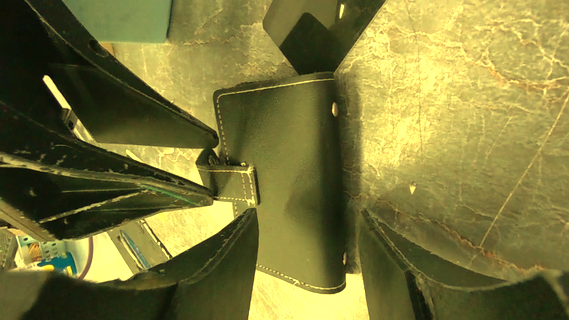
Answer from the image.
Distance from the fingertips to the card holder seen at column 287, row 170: 0.024 m.
